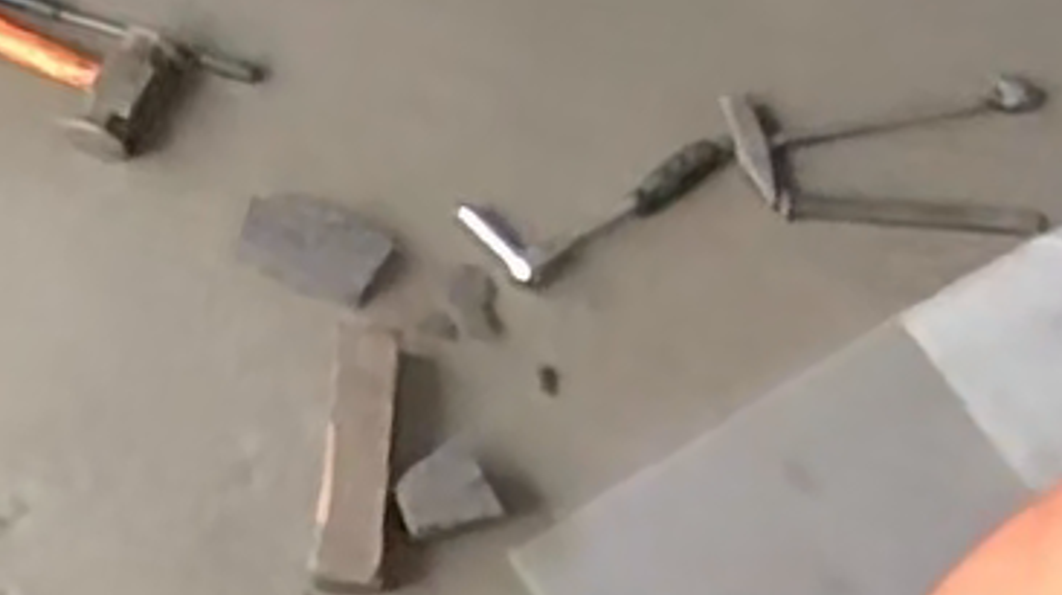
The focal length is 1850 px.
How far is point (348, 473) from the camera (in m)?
1.327
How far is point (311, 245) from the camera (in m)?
1.433
